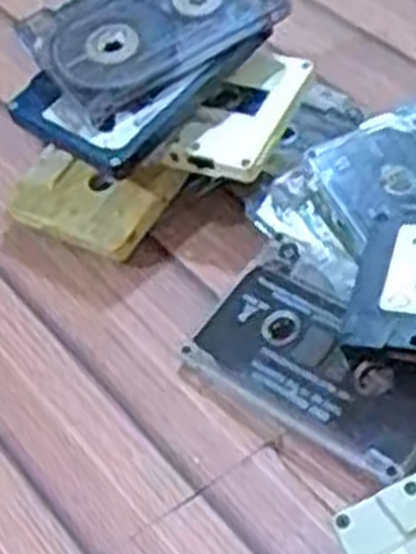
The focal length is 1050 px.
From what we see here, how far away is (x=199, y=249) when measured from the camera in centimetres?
44.6

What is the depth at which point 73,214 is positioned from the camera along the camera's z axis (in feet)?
1.452

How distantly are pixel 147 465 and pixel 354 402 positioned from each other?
0.076 meters

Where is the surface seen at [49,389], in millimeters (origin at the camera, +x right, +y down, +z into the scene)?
(-59, 42, 392)

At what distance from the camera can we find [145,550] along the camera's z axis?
34.5 centimetres

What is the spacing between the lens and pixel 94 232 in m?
0.438

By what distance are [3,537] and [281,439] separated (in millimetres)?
100

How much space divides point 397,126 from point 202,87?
8.4 cm

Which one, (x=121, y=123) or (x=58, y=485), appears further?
(x=121, y=123)

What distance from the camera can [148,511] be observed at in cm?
35.3

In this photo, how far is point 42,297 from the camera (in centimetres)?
43.0

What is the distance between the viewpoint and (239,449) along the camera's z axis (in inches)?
14.47

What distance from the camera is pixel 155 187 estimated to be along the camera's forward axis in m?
0.439

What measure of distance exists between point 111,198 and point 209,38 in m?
0.076

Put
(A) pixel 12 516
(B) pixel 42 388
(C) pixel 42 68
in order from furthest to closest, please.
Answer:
(C) pixel 42 68 > (B) pixel 42 388 > (A) pixel 12 516

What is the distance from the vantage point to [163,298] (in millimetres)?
420

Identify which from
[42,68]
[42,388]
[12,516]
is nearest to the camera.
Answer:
[12,516]

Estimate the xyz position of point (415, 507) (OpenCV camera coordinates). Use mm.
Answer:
(62, 69, 312)

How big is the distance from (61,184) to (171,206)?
0.048 meters

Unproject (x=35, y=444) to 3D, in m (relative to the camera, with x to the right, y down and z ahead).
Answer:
(-0.061, 0.060, 0.375)

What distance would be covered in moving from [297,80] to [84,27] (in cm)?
9.0

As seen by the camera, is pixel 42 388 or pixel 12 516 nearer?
pixel 12 516
